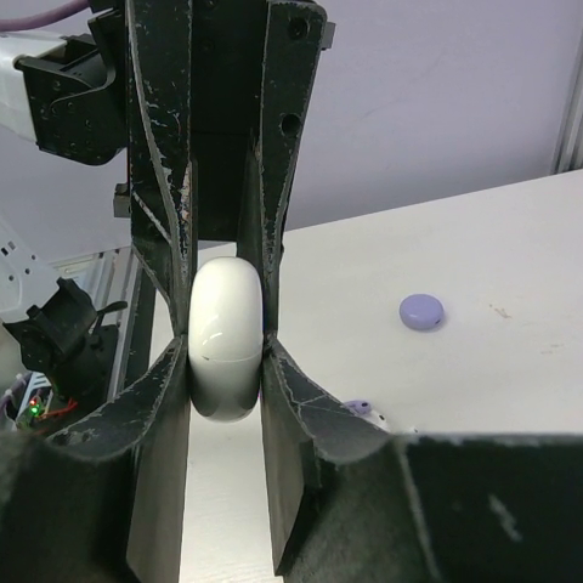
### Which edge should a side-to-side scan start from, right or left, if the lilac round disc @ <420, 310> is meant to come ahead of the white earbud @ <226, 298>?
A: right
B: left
A

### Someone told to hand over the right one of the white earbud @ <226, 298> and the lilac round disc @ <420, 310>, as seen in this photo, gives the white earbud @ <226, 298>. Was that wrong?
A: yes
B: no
A

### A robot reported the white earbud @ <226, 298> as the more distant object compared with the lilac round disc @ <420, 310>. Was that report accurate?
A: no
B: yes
A

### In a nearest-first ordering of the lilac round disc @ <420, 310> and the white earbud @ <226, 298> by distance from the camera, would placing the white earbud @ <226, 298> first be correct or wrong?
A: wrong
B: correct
B

